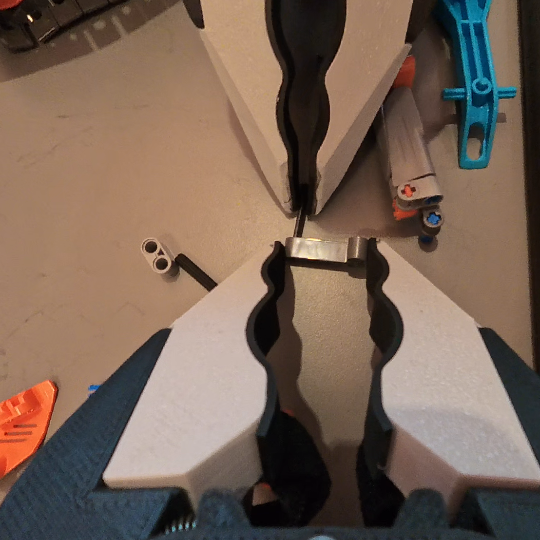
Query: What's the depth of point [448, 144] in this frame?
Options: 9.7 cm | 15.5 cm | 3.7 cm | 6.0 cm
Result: 15.5 cm
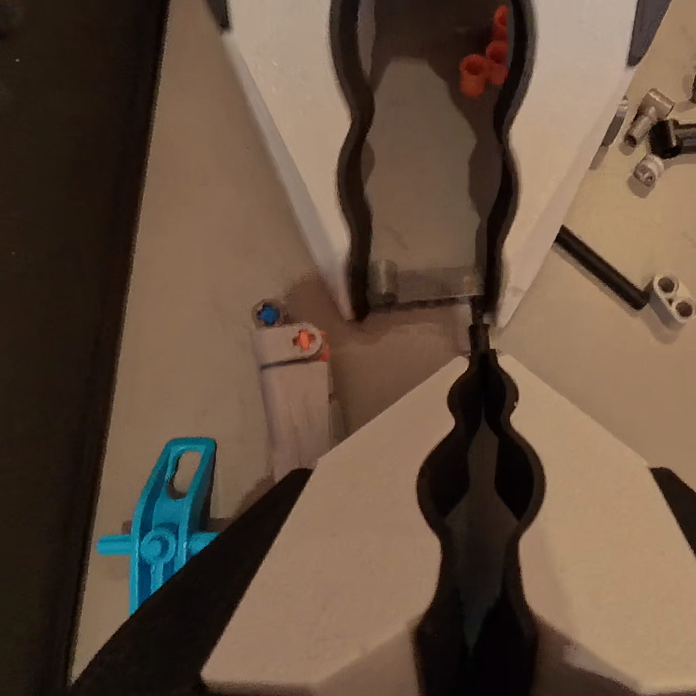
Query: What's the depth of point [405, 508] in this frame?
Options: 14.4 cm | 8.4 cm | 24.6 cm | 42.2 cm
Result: 8.4 cm
